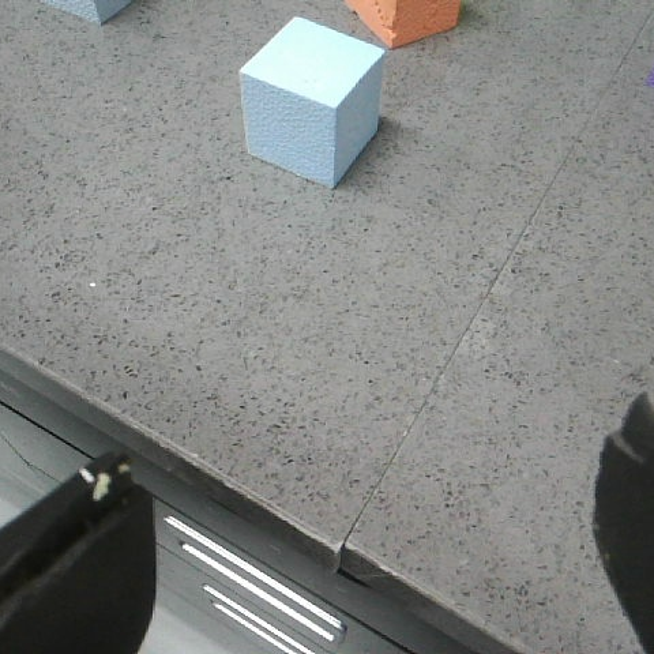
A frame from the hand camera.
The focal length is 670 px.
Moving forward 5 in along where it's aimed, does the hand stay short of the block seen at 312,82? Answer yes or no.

yes

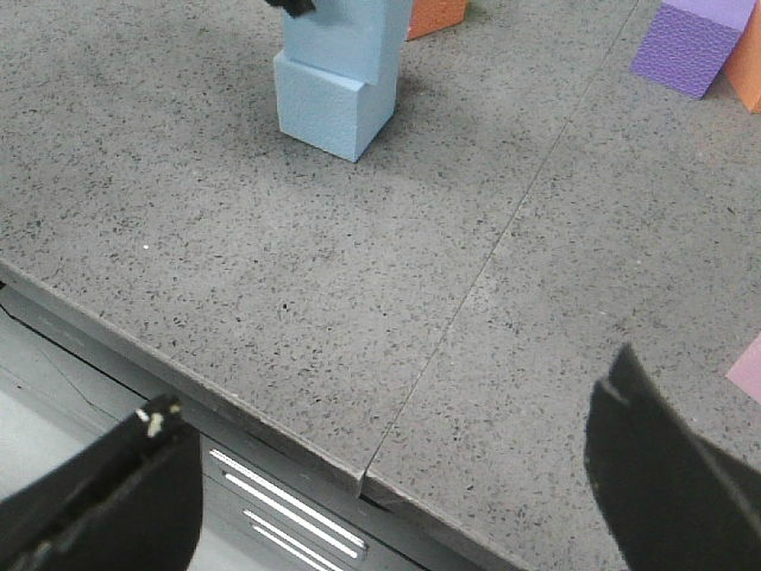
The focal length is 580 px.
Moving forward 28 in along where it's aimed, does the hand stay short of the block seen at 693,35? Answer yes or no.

no

